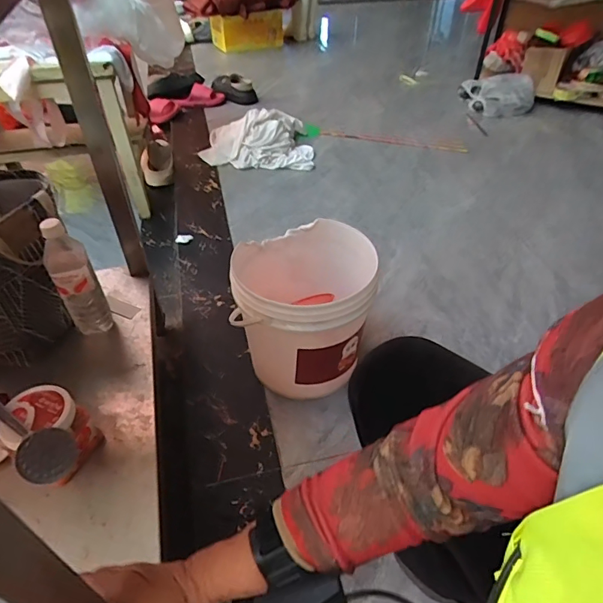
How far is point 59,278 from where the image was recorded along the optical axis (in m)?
0.731

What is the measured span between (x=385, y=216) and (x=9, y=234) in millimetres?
1075

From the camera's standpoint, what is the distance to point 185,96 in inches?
86.22

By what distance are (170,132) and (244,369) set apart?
59.64 inches

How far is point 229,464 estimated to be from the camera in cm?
80.3

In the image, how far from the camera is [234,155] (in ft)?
5.731

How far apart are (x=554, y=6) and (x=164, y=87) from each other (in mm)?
1784

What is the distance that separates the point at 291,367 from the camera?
825mm

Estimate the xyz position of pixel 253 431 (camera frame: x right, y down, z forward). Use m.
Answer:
(-0.091, 0.245, 0.847)

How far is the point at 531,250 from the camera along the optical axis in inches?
50.91

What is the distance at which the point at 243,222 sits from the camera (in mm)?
1431

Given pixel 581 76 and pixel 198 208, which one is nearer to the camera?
pixel 198 208

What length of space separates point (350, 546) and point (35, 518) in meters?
0.450

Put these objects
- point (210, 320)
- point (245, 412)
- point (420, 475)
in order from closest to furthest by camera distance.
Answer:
point (420, 475) < point (245, 412) < point (210, 320)

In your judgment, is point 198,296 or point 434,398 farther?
point 198,296

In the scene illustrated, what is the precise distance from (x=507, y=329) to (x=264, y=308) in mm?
651

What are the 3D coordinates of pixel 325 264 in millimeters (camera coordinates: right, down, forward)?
(51, -77, 936)

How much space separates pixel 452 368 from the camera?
480mm

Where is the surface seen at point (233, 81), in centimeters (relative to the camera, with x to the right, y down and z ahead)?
(-34.7, -111.9, 228.9)

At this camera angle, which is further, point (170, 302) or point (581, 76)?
point (581, 76)

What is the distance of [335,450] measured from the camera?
821 mm

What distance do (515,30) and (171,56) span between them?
174.5cm

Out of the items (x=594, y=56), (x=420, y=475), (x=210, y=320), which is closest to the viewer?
(x=420, y=475)
